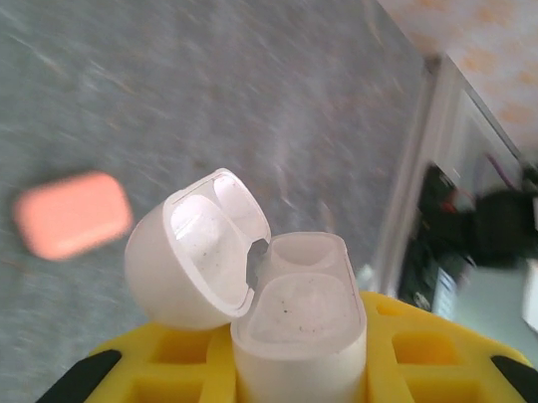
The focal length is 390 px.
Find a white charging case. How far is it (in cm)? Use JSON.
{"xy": [297, 318], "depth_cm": 6.2}
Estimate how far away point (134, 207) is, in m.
0.283
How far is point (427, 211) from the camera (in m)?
0.509
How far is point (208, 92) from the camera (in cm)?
34.0
